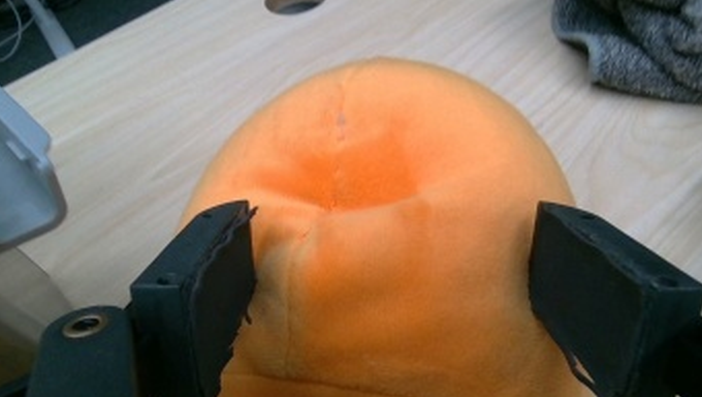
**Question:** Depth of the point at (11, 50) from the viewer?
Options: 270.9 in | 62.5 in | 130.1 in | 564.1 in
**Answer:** 62.5 in

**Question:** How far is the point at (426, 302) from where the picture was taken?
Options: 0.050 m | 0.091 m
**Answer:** 0.091 m

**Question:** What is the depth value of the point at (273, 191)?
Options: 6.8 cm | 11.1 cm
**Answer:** 11.1 cm

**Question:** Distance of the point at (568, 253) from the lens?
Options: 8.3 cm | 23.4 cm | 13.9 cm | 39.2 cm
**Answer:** 8.3 cm

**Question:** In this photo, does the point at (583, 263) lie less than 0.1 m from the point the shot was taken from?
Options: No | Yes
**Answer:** Yes

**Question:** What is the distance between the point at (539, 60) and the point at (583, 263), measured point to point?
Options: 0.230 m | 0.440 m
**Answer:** 0.230 m

